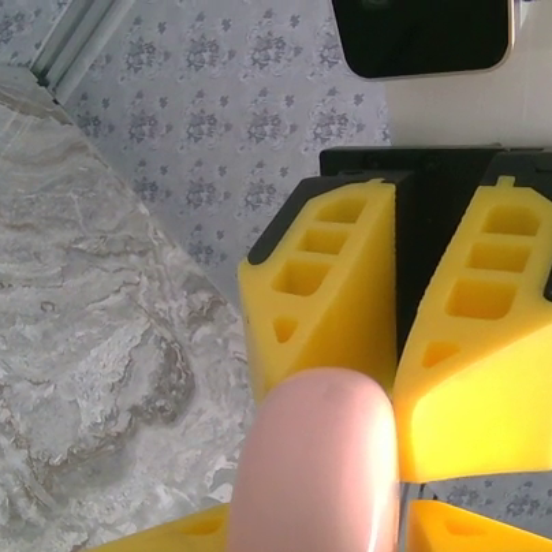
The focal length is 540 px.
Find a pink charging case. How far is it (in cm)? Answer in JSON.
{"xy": [314, 506], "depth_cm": 5.8}
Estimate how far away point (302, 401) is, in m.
0.065
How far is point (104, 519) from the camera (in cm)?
40.3
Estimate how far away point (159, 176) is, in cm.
73.4
